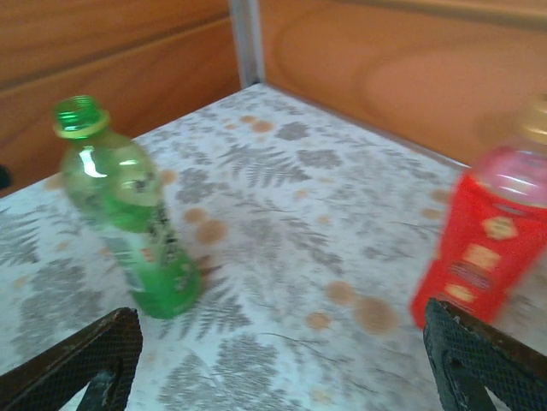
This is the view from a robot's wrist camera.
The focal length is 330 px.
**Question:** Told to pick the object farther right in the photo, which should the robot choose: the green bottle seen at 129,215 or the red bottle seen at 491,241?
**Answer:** the red bottle

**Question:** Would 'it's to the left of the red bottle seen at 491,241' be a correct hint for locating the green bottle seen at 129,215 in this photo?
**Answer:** yes

